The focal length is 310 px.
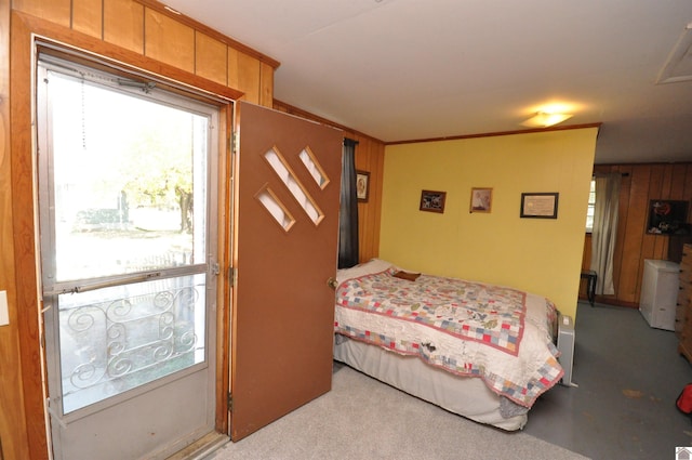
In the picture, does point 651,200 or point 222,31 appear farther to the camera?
point 651,200

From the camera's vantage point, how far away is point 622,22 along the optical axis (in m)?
1.41

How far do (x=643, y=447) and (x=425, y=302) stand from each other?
5.28 ft

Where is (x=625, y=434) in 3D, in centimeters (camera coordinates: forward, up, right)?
(208, -139, 190)

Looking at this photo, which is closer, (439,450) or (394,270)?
(439,450)

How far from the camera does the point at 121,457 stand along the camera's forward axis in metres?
1.60

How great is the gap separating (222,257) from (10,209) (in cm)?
93

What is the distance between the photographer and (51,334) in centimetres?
132

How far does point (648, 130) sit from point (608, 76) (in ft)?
5.99

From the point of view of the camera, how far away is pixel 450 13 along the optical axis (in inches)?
55.3

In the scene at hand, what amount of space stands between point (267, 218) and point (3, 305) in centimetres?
116

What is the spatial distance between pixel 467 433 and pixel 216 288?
1.93 meters

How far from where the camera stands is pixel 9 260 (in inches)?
44.3

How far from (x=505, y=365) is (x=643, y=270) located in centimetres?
471

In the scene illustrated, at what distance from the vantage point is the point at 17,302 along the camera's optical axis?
1153mm

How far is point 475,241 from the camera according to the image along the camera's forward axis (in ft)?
12.2

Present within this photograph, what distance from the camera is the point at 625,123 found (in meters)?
2.94

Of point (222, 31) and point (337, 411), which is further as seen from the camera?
point (337, 411)

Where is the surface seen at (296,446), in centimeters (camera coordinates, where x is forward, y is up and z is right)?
(189, -134, -30)

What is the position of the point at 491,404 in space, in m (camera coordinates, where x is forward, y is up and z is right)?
(2.10, -1.20, 1.00)

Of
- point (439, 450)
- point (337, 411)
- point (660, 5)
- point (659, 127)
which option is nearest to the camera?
point (660, 5)

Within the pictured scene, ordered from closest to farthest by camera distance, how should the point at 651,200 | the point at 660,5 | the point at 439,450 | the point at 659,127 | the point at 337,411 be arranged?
the point at 660,5 < the point at 439,450 < the point at 337,411 < the point at 659,127 < the point at 651,200

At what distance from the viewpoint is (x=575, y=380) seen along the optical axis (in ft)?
9.07
